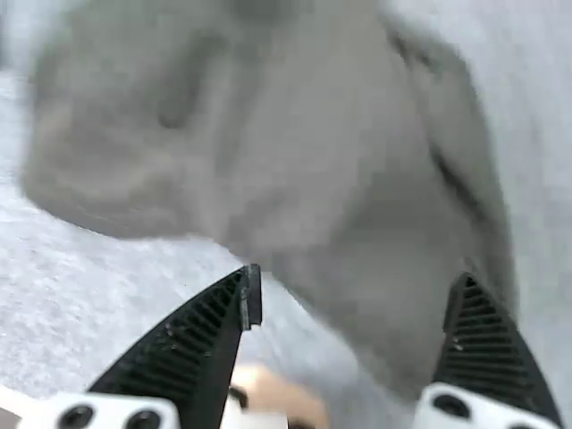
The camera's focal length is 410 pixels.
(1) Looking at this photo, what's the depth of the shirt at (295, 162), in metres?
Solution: 0.239 metres.
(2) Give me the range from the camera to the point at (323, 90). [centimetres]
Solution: 23.3 centimetres.
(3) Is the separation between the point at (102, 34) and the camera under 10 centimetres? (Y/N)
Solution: N.
